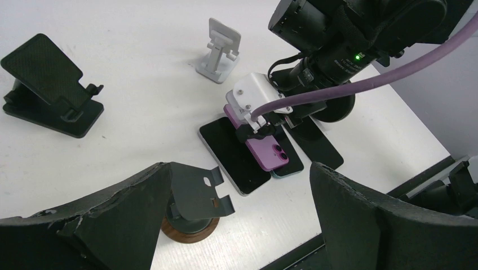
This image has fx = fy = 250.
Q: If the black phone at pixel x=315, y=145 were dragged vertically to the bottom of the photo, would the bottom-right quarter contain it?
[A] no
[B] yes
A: [B] yes
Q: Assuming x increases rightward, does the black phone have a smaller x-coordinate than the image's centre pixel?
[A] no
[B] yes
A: [A] no
